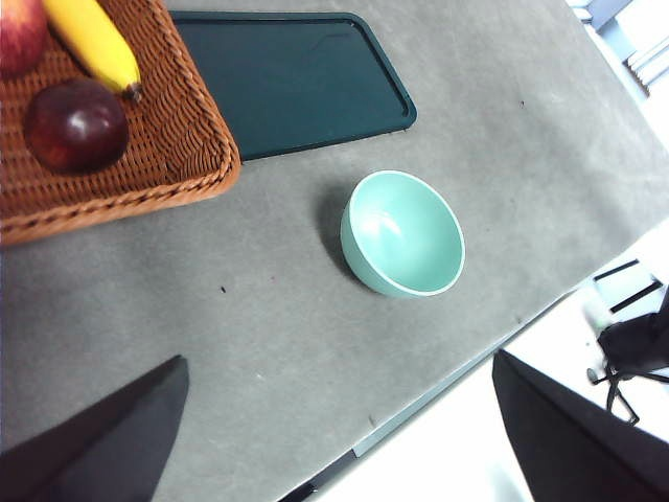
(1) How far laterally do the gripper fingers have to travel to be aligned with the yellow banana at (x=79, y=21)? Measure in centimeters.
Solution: Best guess: 19.2cm to the left.
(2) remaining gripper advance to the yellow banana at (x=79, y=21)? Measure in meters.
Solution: Approximately 0.278m.
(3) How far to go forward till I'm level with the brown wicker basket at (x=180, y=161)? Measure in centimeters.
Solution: The brown wicker basket at (x=180, y=161) is 26.8cm ahead.
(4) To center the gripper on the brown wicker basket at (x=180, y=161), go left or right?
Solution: Easy: left.
